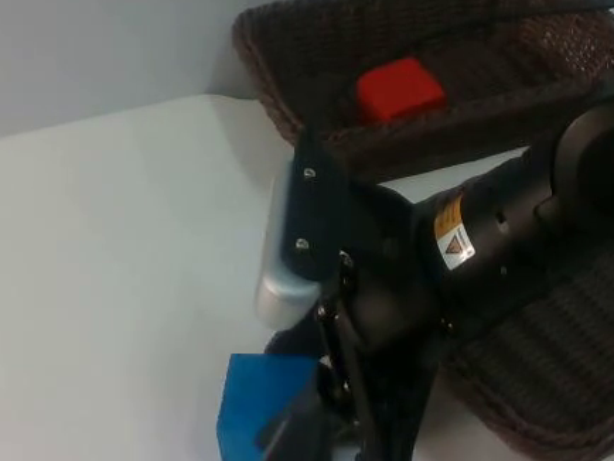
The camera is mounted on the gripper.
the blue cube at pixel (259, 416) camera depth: 44.3 cm
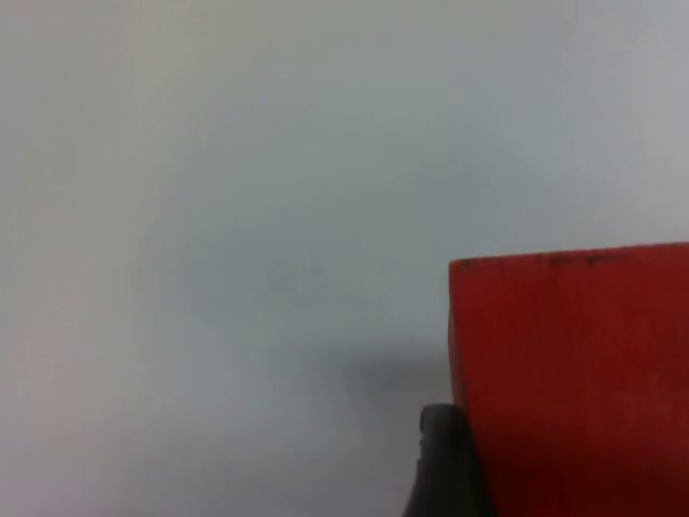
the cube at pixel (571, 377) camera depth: 9.9 cm
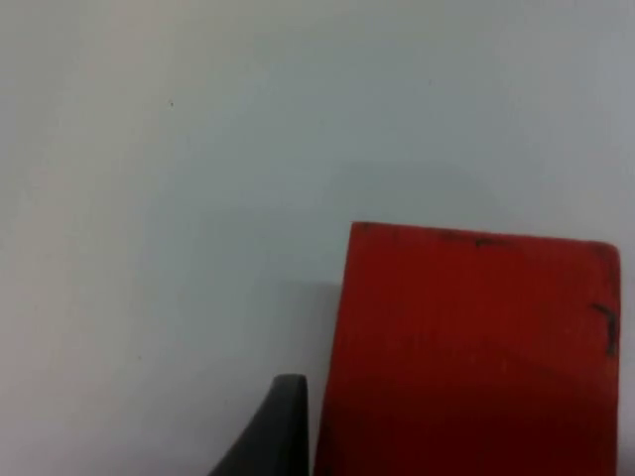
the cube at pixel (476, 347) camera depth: 10.0 cm
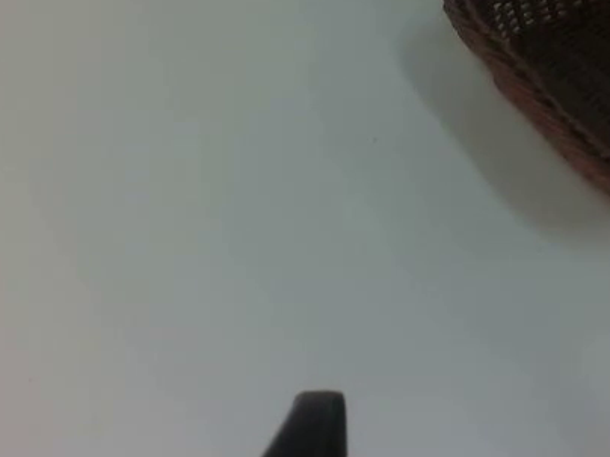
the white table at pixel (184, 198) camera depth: 51.6 cm
